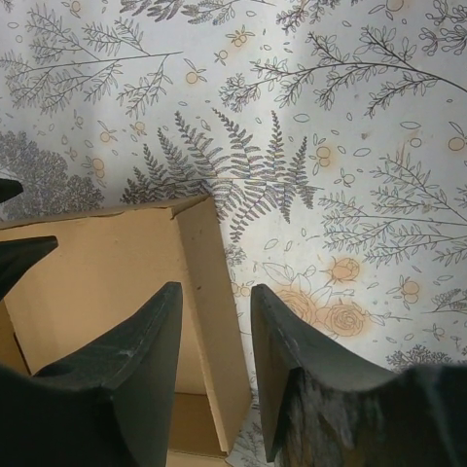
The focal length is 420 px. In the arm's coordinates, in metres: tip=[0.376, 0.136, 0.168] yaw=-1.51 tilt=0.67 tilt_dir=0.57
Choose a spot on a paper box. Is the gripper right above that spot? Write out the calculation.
Paper box: at (135, 247)
Spot straight below the gripper: (303, 199)
Error right in the picture ≈ -0.138 m
Error up in the picture ≈ -0.051 m
Picture right, in the arm's axes = (cos(yaw), sin(yaw)) = (cos(-1.51), sin(-1.51)) = (0.061, -0.998)
Picture up, in the arm's axes = (-sin(yaw), cos(yaw)) = (0.998, 0.061)
Move = error right * picture right + error up * picture up = -0.138 * (0.061, -0.998) + (-0.051) * (0.998, 0.061) = (-0.059, 0.135) m
New position = tip + move = (0.376, 0.136) + (-0.059, 0.135) = (0.317, 0.271) m
Length of the move = sqrt((-0.059)^2 + 0.135^2) = 0.147 m
Lined up (within 0.02 m)? 0.147 >= 0.02, so no
